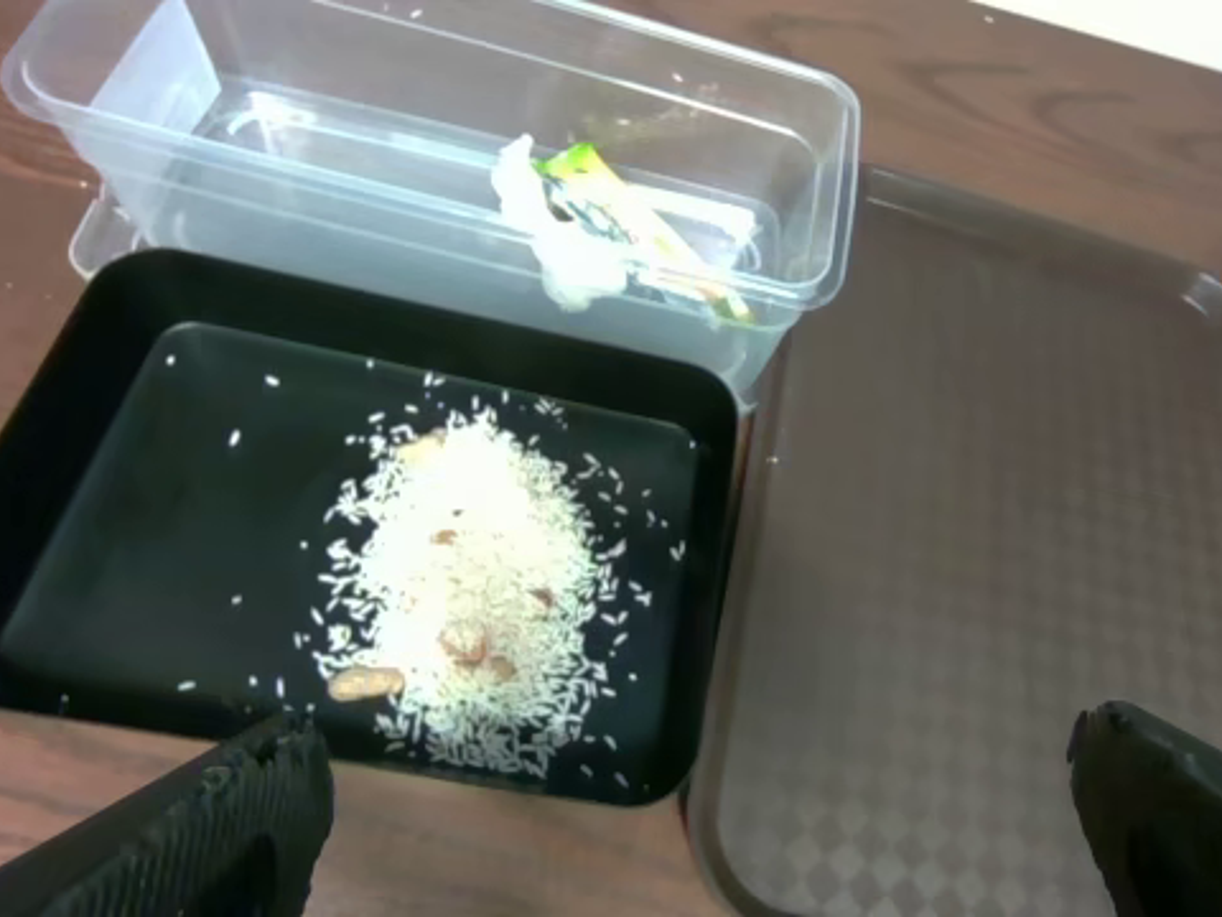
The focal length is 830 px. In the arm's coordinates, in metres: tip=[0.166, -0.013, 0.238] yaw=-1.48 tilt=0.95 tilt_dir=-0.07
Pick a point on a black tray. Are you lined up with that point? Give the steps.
Black tray: at (115, 584)
Going straight down, the gripper lands at: (544, 845)
Offset right in the image ≈ -0.174 m
Offset up in the image ≈ 0.089 m
Image right, in the arm's axes = (cos(yaw), sin(yaw)) = (cos(-1.48), sin(-1.48)) = (0.091, -0.996)
Image up, in the arm's axes = (-sin(yaw), cos(yaw)) = (0.996, 0.091)
Move = offset right · image right + offset up · image up = -0.174 · (0.091, -0.996) + 0.089 · (0.996, 0.091) = (0.073, 0.181) m
Goal = tip + move = (0.166, -0.013) + (0.073, 0.181) = (0.239, 0.168) m
Length of the move = √(0.073² + 0.181²) = 0.195 m
Lined up (within 0.02 m)? 0.195 ≥ 0.02, so no
